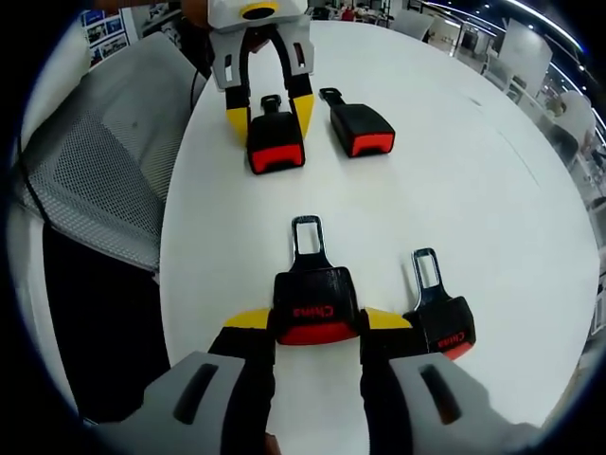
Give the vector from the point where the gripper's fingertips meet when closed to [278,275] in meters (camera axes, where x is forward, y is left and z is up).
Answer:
(0.000, 0.023, 0.031)

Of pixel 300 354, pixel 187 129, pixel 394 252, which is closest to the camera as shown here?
pixel 300 354

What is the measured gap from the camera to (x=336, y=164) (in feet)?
0.627

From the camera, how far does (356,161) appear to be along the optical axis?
19.3 cm

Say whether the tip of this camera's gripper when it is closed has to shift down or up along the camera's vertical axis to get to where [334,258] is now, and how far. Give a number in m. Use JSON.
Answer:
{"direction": "up", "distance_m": 0.039}

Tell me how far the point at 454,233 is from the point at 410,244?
0.055 metres

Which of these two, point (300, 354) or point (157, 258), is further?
point (157, 258)

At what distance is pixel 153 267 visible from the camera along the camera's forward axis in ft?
0.479

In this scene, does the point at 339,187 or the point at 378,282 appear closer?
the point at 378,282

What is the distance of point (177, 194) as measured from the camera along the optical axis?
0.178 m

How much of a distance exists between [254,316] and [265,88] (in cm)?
34.3

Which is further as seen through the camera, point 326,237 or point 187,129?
point 187,129

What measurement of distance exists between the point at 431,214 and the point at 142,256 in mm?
276

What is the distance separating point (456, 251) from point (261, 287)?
0.559ft

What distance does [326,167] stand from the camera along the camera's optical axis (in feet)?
0.621

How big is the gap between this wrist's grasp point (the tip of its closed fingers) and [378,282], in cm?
5.4

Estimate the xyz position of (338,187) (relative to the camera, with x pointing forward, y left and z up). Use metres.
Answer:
(0.178, -0.028, 0.036)

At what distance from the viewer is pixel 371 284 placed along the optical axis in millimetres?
136

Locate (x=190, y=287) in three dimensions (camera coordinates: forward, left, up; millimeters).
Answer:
(134, 92, -47)

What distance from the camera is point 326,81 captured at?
287 mm

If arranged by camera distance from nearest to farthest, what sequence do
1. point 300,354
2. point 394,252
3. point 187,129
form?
1. point 300,354
2. point 394,252
3. point 187,129

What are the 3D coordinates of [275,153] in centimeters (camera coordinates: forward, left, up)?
(16.7, 2.9, 6.6)

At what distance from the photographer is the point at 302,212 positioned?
0.542 feet

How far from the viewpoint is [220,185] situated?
181 mm

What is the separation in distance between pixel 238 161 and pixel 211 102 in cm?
19.7

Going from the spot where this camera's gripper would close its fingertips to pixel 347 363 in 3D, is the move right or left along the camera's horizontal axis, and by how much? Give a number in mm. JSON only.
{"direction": "right", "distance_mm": 23}

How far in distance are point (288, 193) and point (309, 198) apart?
1.9cm
